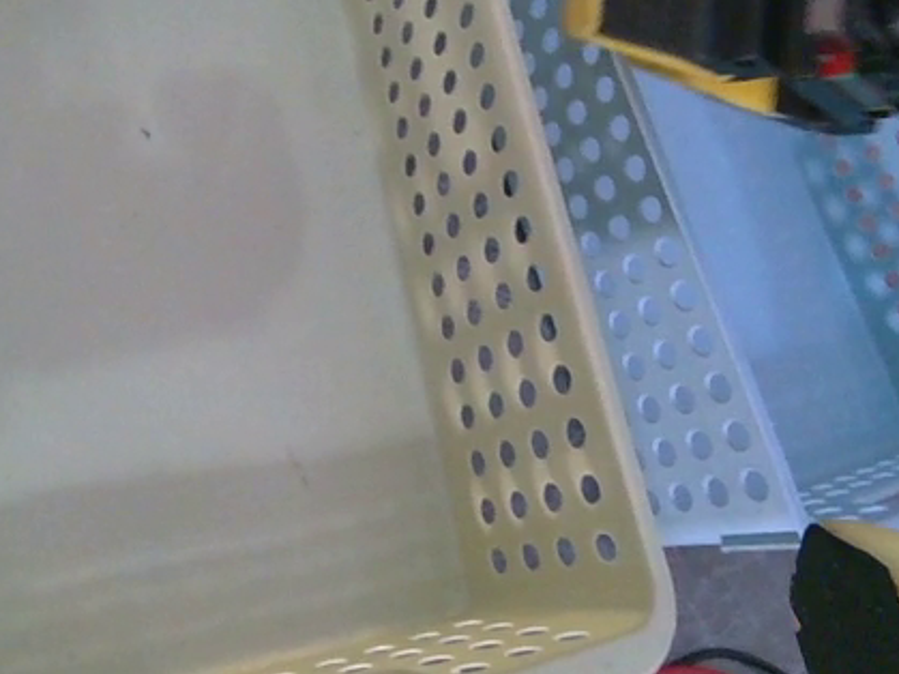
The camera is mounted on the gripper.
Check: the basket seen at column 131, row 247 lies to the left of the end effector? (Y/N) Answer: Y
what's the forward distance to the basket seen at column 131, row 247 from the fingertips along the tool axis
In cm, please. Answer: Approx. 16.5 centimetres
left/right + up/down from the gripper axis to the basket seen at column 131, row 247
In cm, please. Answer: 7.5 centimetres left / 4.0 centimetres down
